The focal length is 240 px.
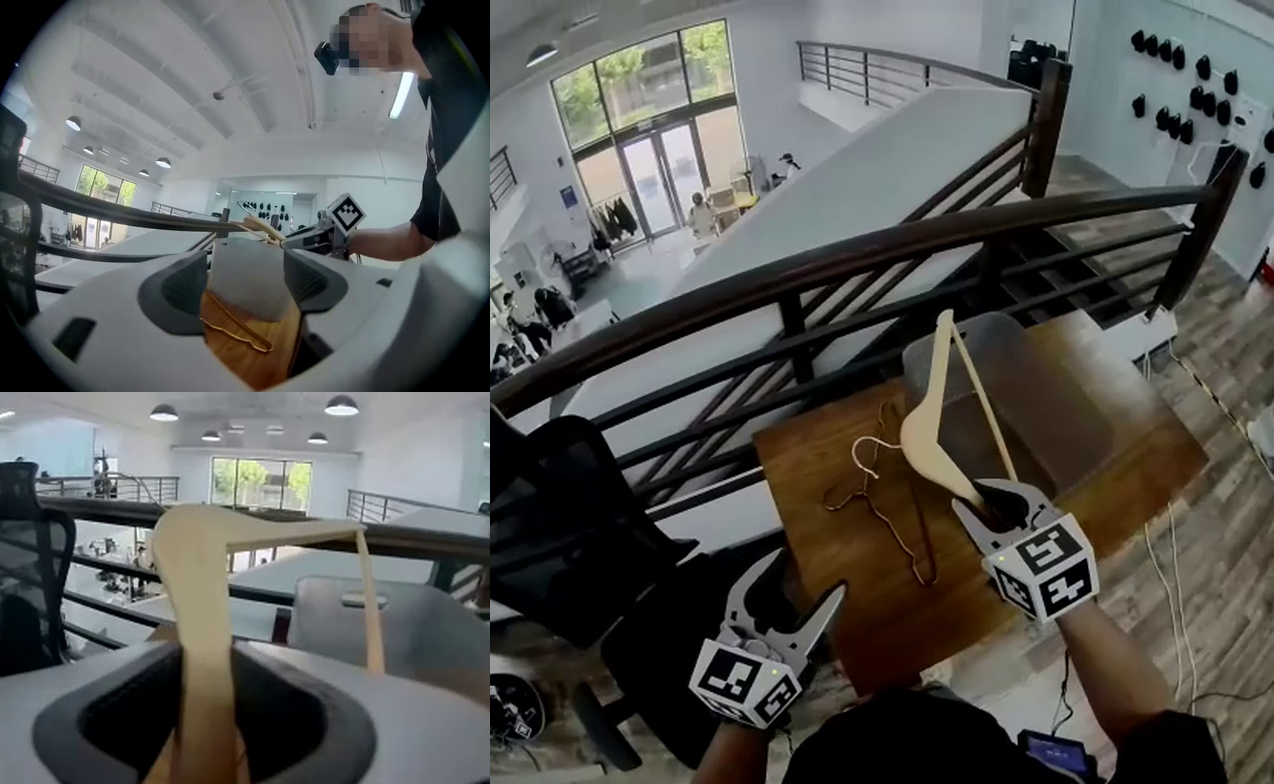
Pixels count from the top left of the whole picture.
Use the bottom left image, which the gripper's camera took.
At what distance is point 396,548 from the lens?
1.930 ft

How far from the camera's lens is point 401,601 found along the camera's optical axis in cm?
38.6

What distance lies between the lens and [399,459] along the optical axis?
12.704 feet

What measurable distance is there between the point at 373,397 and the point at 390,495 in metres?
2.470

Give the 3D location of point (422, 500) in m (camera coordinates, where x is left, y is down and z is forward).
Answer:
(-2.841, -1.199, 3.348)

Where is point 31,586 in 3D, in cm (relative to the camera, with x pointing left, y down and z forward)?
(61.4, 3.2, 57.0)

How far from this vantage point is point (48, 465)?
500.9 centimetres

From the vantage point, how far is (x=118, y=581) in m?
6.003

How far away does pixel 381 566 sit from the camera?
2.018m

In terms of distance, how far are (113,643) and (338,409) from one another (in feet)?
13.043

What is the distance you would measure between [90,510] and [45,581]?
0.270 metres

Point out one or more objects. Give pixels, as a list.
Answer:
- container (427, 635)

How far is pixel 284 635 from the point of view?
7.906ft

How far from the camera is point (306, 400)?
4973mm
